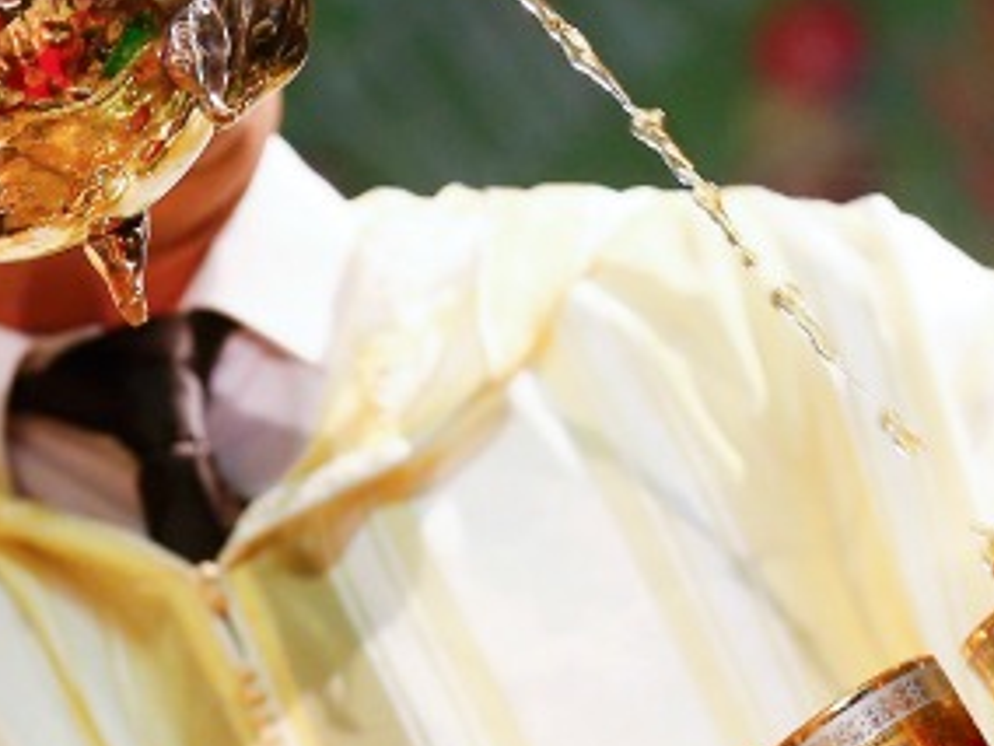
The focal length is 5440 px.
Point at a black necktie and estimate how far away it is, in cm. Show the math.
Pixel: (148, 418)
Endpoints: (99, 334), (222, 544)
Size in the image = sqrt((222 - 99)^2 + (544 - 334)^2) = 243 px
Actual size: about 8.2 cm
Distance = focal length * actual size / size in the image = 5440 * 8.2 / 243 = 183.6 cm
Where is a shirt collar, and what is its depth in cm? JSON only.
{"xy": [232, 281], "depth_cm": 184.1}
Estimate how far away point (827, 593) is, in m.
1.77
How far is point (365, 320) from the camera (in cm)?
184.0
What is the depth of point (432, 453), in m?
1.80
